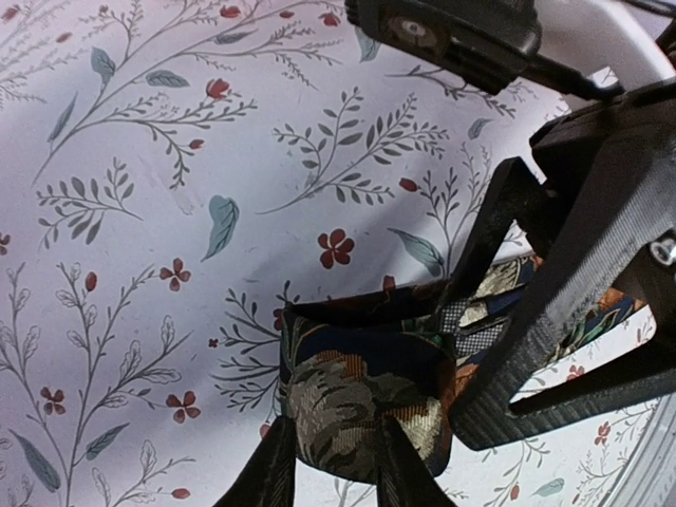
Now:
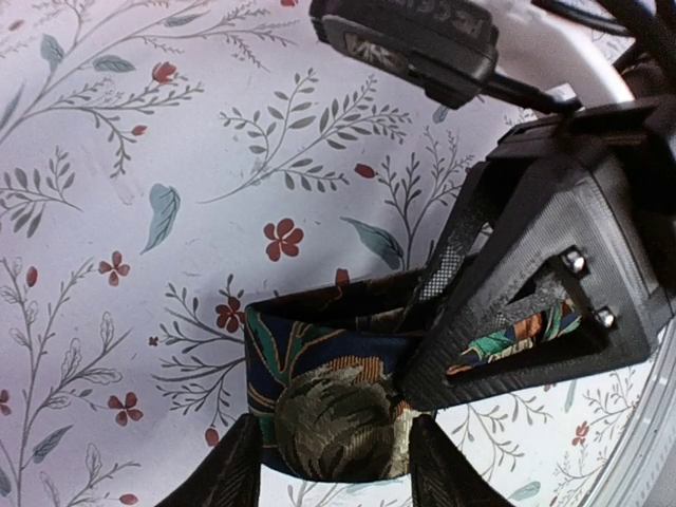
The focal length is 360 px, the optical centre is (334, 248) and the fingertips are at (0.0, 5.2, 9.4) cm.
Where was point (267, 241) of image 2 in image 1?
[321, 250]
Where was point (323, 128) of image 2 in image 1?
[370, 144]
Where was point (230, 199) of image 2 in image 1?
[286, 210]
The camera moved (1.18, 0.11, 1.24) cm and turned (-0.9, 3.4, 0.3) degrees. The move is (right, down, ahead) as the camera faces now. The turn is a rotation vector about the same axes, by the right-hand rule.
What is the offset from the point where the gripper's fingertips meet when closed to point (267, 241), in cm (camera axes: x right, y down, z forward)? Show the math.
In image 1: (321, 250)
Lens distortion: small
Without the rotation = (321, 250) rotated by (0.9, -3.4, -0.3) degrees = (300, 244)
Disparity in x = 300 − 267 = 33 px
Pixels from centre = 300 − 334 = -34 px
Depth = (focal length × move right − pixels from centre × move ahead) / disparity = (360 × 1.18 − (-34) × 1.24) / 33 = (424.8 − (-42.16)) / 33 = 466.96 / 33 = 14.2 cm
Right of the camera = (x − centre x) × depth / focal length = (267 − 334) × 14.2 / 360 = -2.6 cm
Down from the camera = (y − centre y) × depth / focal length = (241 − 248) × 14.2 / 360 = -0.3 cm
Offset = (right, down, depth) − fingertips = (-2.6, -0.3, 14.2) − (0.0, 5.2, 9.4) = (-2.6, -5.5, 4.8) cm
Is that point where the fingertips would close? no
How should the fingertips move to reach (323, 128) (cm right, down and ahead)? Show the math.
In image 1: (370, 144)
Lens distortion: small
Without the rotation = (370, 144) rotated by (0.9, -3.4, -0.3) degrees = (348, 138)
Disparity in x = 348 − 323 = 25 px
Pixels from centre = 348 − 334 = 14 px
Depth = (focal length × move right − pixels from centre × move ahead) / disparity = (360 × 1.18 − 14 × 1.24) / 25 = (424.8 − 17.36) / 25 = 407.44 / 25 = 16.3 cm
Right of the camera ≈ -0.5 cm
Down from the camera ≈ -5.6 cm
Offset = (right, down, depth) − fingertips = (-0.5, -5.6, 16.3) − (0.0, 5.2, 9.4) = (-0.5, -10.8, 6.9) cm
Is that point where the fingertips would close? no
